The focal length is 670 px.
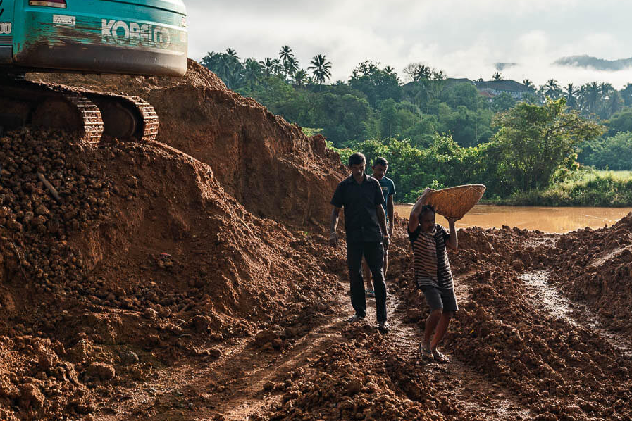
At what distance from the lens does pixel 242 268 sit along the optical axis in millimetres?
7643

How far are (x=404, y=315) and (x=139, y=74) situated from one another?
158 inches

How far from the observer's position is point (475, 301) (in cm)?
794

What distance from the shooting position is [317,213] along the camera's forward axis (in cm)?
1206

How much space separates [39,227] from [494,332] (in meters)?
4.49

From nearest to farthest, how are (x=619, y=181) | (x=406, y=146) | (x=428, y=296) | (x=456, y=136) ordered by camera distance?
(x=428, y=296) < (x=619, y=181) < (x=406, y=146) < (x=456, y=136)

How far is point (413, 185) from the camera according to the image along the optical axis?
102 ft

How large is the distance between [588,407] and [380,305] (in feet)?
7.37

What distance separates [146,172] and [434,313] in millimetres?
3730

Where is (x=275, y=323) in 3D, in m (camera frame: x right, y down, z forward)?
(-0.42, 1.20, 7.34)

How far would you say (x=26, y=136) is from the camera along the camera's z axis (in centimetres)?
736

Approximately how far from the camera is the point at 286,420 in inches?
192

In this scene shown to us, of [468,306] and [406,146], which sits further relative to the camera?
[406,146]

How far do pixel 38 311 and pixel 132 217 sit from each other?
149 centimetres

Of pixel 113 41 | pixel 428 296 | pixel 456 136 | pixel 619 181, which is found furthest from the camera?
pixel 456 136

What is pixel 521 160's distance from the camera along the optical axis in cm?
2865

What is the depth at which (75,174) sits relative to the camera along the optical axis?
23.9ft

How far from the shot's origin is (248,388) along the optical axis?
564cm

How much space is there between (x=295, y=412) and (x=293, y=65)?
2142 inches

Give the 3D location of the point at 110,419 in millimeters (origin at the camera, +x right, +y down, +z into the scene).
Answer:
(-1466, 1491, 5112)

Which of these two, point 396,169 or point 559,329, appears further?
point 396,169

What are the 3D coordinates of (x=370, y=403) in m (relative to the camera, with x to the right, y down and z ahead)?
(0.40, 1.37, 4.89)

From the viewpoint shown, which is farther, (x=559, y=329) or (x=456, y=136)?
(x=456, y=136)
